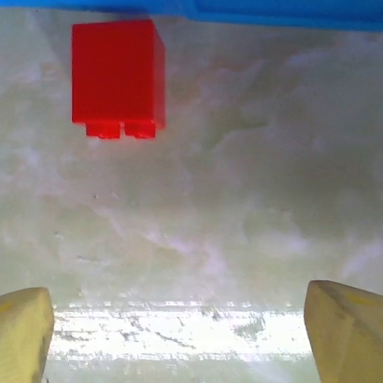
How far do the fingertips need to slide left or right to match up with the red brick at (x=118, y=75)?
(A) left by 2 centimetres
(B) right by 2 centimetres
Answer: (A)
Going 3 centimetres along the direction the fingers point: short of the red brick at (x=118, y=75) still?
(A) Yes
(B) No
Answer: (A)
In the wrist camera's image, what's the vertical gap between the red brick at (x=118, y=75) and the gripper's pointing direction?
(A) up by 4 centimetres
(B) down by 4 centimetres
Answer: (A)
